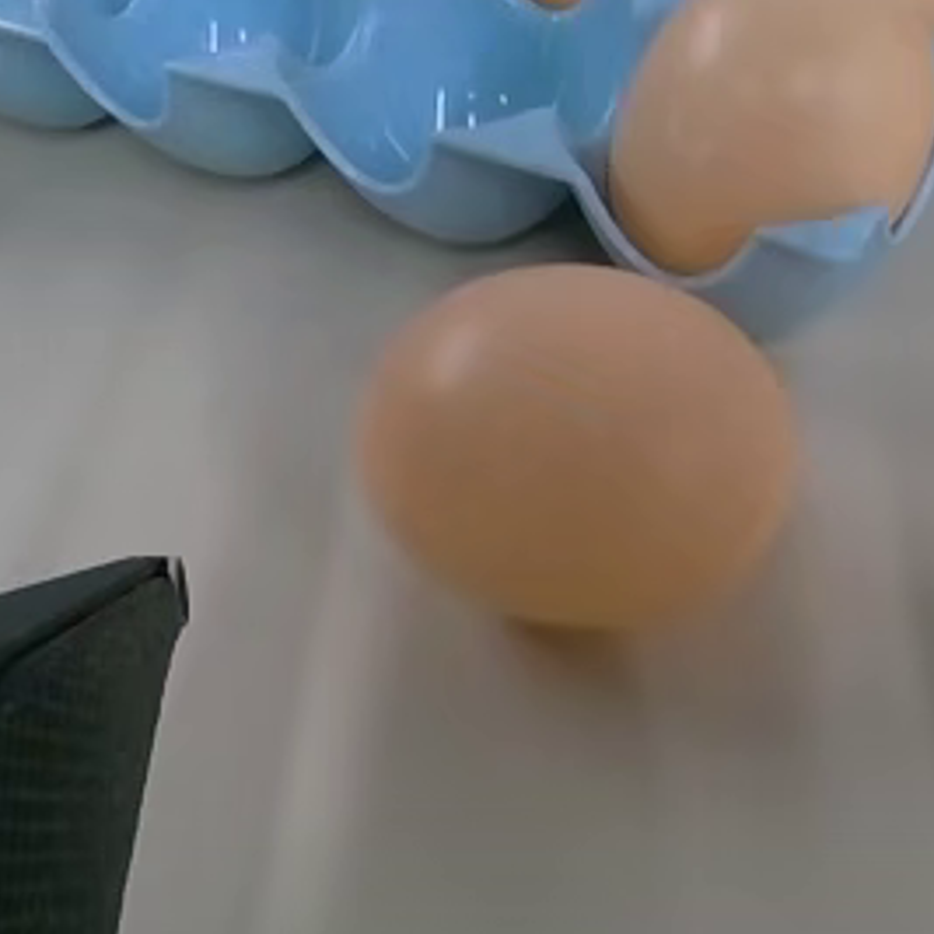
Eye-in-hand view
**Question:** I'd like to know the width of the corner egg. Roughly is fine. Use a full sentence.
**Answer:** The corner egg measures 0.05 m across.

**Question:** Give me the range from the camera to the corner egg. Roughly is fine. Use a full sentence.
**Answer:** Looking through the camera, the corner egg is about 0.14 m away.

